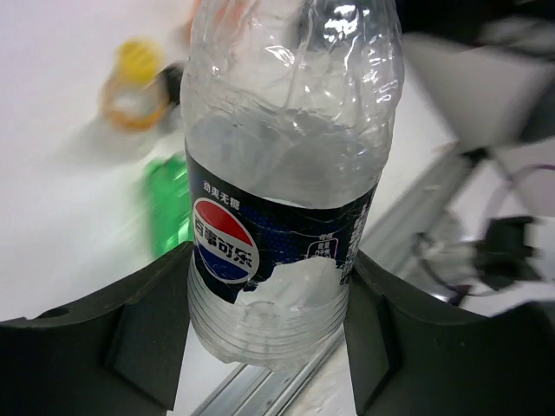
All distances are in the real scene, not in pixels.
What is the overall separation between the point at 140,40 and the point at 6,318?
0.350 meters

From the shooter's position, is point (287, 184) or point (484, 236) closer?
point (287, 184)

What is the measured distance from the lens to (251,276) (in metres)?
0.094

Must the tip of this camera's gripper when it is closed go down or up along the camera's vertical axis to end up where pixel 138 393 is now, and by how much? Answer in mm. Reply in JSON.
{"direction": "down", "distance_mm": 31}

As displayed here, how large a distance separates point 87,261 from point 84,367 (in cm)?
31.9

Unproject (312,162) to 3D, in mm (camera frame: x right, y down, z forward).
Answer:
(7, -11, 76)

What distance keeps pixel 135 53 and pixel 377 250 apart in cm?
41.2

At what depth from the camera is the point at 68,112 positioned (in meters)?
0.369

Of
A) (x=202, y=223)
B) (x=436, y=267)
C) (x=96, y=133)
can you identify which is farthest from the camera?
(x=436, y=267)

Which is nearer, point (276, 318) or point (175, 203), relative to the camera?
point (276, 318)

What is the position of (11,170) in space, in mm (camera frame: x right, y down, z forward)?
(-265, -42, 331)

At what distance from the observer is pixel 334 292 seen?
0.101m

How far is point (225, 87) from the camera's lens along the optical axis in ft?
0.258

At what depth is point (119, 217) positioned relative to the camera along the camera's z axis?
0.366m

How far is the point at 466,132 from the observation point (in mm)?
712

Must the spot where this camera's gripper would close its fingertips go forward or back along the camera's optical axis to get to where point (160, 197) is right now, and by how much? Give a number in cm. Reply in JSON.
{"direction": "forward", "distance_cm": 20.0}

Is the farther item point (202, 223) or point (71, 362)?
point (202, 223)

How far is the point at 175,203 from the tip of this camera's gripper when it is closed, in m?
0.230

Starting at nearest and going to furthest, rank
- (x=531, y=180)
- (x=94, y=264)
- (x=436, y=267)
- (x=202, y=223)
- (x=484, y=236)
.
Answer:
(x=202, y=223), (x=94, y=264), (x=484, y=236), (x=436, y=267), (x=531, y=180)

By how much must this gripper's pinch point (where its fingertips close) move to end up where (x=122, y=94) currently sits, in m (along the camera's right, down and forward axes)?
(-0.128, -0.117, 0.137)

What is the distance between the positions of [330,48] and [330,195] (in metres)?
0.033

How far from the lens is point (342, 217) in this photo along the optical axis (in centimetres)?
8.4

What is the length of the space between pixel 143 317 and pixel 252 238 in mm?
37

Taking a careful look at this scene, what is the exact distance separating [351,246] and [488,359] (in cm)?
5.1

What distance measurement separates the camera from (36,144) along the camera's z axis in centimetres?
34.7

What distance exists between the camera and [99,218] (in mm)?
356

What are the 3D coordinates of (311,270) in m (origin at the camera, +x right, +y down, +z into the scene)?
(0.009, 0.016, 0.093)
